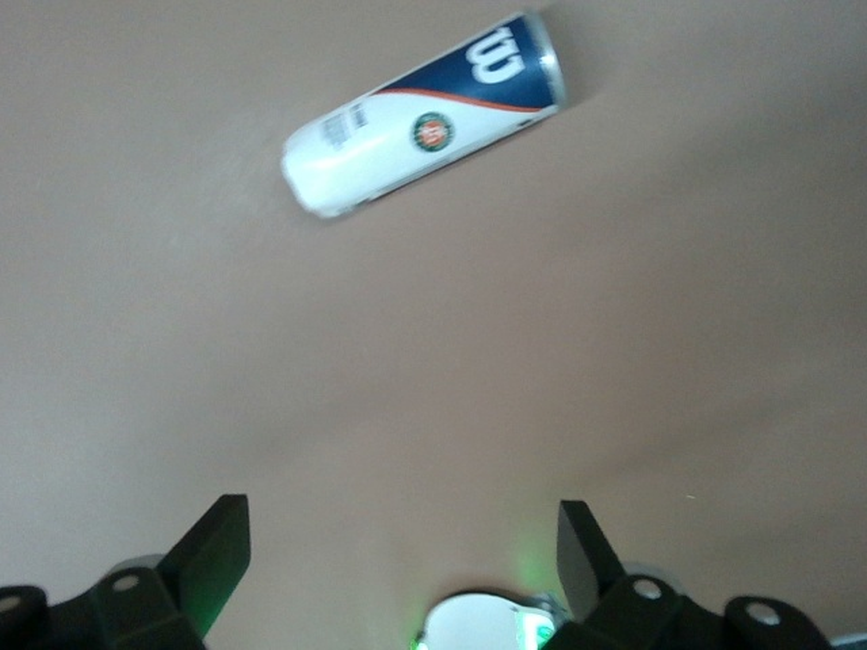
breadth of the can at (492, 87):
7cm
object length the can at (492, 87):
21cm
